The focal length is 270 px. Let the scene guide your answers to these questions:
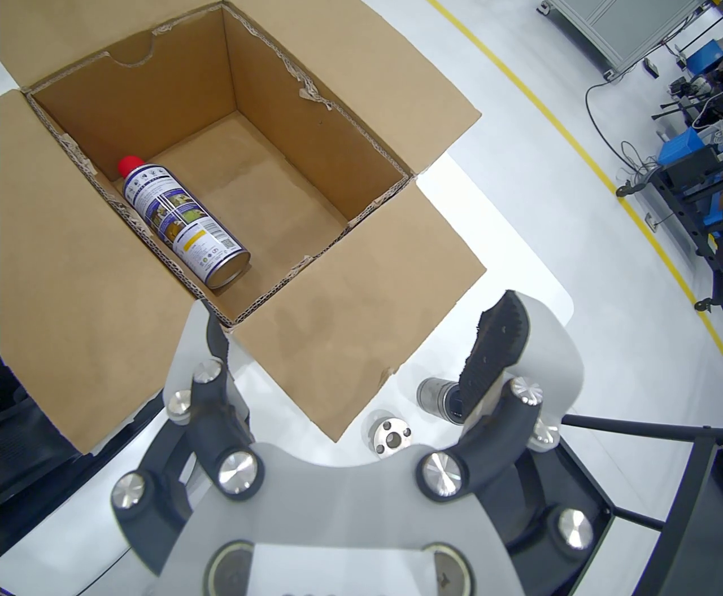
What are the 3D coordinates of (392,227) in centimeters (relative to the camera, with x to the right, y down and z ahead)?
(3.6, -5.7, 25.9)

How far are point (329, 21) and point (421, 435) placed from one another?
0.54 meters

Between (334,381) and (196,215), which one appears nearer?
(334,381)

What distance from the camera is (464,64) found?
5.464ft

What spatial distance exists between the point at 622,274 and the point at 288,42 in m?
2.08

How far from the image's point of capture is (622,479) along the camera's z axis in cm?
118.9

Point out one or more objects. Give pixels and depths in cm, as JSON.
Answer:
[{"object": "box", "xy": [315, 117], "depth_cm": 31.1}]

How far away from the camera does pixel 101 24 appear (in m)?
0.23

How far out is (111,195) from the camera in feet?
0.69

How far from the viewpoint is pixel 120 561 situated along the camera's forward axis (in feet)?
0.98

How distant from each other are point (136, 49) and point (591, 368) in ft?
6.15

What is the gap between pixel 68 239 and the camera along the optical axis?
0.611 feet

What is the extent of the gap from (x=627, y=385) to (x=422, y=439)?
1.67m

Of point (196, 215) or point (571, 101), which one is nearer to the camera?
point (196, 215)

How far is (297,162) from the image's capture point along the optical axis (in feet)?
1.34

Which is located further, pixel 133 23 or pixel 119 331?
pixel 133 23

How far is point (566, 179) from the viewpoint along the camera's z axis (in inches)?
62.59

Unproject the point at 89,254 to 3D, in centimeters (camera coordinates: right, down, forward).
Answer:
(-19.6, -2.4, 18.8)
